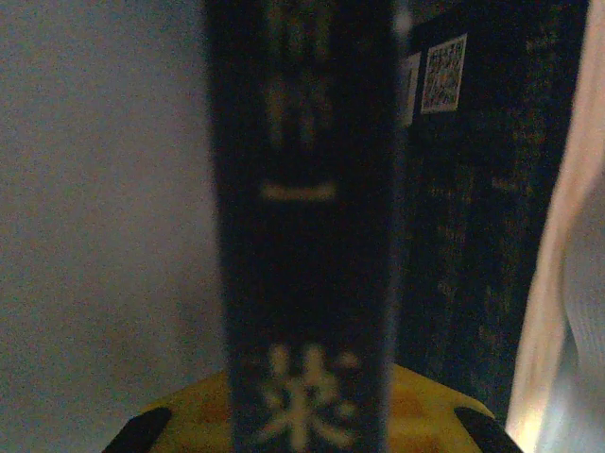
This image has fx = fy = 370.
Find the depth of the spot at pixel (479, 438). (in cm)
approximately 5.3 cm

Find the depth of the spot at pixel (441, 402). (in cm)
approximately 6.2 cm

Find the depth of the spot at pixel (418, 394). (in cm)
approximately 6.6 cm

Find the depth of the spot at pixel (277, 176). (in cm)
approximately 4.4 cm

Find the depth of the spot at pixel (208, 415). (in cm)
approximately 6.1 cm

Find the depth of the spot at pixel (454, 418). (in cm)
approximately 5.8 cm

